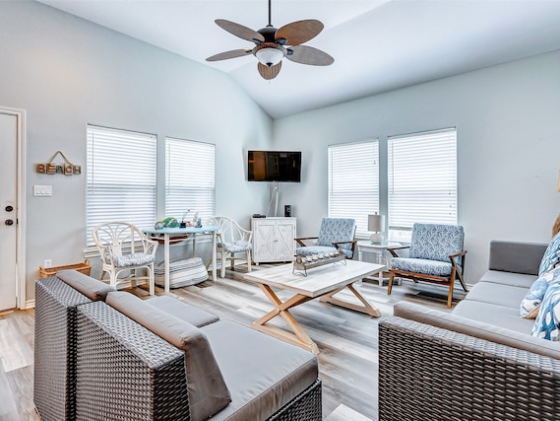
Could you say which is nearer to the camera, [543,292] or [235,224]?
[543,292]

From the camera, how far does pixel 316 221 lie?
565 centimetres

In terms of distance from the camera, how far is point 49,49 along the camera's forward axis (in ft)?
10.9

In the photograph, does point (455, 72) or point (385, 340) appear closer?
point (385, 340)

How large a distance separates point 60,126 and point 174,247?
2175mm

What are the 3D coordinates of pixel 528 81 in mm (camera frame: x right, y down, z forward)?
(2940, -1526, 3634)

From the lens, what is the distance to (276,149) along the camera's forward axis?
6239 millimetres

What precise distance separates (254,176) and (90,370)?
4.71m

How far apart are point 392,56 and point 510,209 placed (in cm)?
243

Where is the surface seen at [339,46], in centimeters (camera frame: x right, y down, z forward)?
(79, -221, 406)

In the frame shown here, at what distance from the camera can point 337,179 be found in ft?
17.6

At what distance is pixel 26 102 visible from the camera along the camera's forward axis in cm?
319

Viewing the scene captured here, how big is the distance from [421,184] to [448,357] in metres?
3.79

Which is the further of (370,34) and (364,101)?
(364,101)

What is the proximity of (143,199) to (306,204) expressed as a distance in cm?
292

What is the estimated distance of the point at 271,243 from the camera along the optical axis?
5.38 metres

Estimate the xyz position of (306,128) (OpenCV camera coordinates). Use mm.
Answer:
(503, -1567, 5754)

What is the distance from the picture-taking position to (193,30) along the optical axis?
384 cm

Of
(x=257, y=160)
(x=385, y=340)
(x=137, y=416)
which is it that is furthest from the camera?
(x=257, y=160)

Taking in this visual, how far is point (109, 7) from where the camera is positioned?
11.1ft

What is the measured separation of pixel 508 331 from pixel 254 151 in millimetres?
4923

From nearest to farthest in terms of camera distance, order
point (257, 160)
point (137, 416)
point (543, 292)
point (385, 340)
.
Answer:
point (137, 416) < point (385, 340) < point (543, 292) < point (257, 160)

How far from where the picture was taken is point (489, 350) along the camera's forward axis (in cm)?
97
